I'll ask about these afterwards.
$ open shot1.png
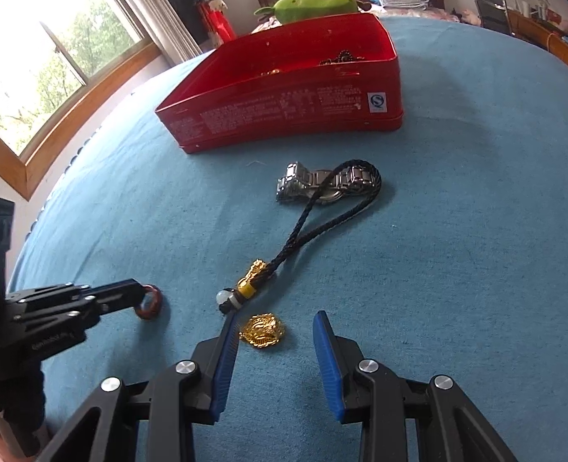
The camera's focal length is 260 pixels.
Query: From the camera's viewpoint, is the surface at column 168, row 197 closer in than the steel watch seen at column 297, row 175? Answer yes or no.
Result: No.
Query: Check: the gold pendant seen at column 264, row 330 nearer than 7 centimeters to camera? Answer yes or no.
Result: No.
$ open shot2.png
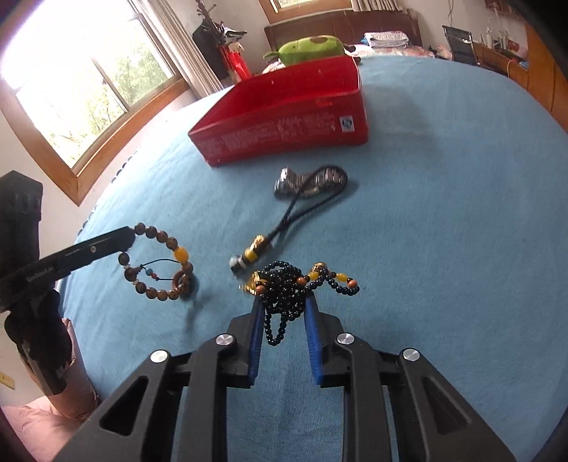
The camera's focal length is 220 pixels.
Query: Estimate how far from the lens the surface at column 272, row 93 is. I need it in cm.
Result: 38.7 centimeters.
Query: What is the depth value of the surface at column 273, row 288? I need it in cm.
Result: 11.4 centimeters.
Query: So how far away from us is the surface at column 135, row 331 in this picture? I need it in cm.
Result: 20.3 centimeters.
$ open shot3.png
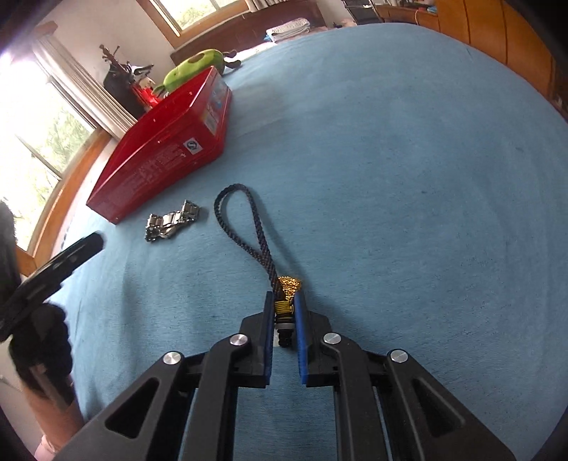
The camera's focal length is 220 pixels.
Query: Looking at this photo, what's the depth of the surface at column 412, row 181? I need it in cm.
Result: 12.9 centimeters.
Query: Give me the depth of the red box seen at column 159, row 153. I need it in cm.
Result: 20.4 centimeters.
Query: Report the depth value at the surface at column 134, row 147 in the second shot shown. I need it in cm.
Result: 124.1 centimeters.
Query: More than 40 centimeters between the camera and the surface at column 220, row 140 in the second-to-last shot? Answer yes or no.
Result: No.
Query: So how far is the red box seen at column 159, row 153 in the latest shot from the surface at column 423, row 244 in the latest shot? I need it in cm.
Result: 26.3 centimeters.
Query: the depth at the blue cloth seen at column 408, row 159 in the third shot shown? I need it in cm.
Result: 13.7 centimeters.
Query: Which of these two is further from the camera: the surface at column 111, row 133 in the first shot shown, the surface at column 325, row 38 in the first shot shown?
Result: The surface at column 111, row 133 in the first shot shown.
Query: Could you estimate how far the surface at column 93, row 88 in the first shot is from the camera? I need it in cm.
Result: 110.7 centimeters.
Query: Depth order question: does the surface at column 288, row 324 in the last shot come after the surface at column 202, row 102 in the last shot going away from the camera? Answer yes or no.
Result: No.
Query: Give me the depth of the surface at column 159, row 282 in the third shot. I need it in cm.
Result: 17.9 centimeters.
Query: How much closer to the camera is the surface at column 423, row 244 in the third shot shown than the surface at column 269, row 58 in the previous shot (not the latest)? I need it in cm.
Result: 35.3 centimeters.
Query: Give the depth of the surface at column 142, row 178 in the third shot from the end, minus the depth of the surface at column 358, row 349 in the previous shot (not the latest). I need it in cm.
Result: 22.2 centimeters.
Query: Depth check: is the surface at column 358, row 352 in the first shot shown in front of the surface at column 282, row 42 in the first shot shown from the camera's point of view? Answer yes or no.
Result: Yes.
